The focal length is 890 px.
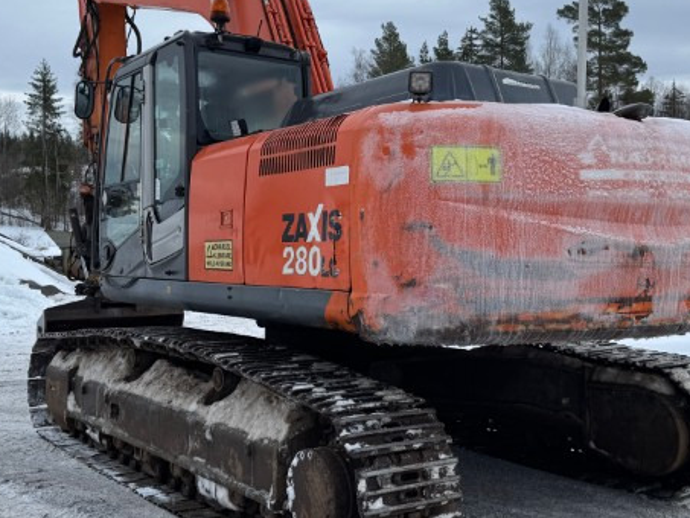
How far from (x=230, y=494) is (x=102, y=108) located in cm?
305

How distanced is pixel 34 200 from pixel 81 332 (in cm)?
5486

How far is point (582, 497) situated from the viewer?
5.21m

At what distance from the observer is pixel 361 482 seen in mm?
3605

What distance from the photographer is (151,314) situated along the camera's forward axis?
23.8 ft

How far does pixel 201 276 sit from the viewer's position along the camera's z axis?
4.88 metres

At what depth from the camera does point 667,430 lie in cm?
506

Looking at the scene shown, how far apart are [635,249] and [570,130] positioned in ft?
2.08

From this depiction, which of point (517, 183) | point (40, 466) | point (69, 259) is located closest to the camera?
point (517, 183)

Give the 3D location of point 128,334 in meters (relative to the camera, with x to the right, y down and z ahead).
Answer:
(-1.37, 0.47, 5.73)

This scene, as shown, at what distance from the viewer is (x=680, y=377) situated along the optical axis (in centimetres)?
509

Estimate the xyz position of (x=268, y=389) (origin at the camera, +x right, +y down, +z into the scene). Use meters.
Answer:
(-0.36, 0.61, 4.22)

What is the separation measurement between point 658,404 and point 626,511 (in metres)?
0.62

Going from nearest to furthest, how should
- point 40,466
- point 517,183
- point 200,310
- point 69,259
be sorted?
point 517,183 < point 200,310 < point 40,466 < point 69,259

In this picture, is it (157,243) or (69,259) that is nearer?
(157,243)

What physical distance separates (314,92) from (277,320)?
2.14 meters

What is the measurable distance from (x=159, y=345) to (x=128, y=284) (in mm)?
642

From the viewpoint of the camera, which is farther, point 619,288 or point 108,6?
point 108,6

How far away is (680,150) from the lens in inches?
166

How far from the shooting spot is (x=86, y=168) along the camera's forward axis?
6.99 metres

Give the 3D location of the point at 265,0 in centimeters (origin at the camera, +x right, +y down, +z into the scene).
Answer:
(-56, -182, 623)

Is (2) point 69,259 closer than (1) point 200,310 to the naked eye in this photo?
No

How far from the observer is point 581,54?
7.72 metres
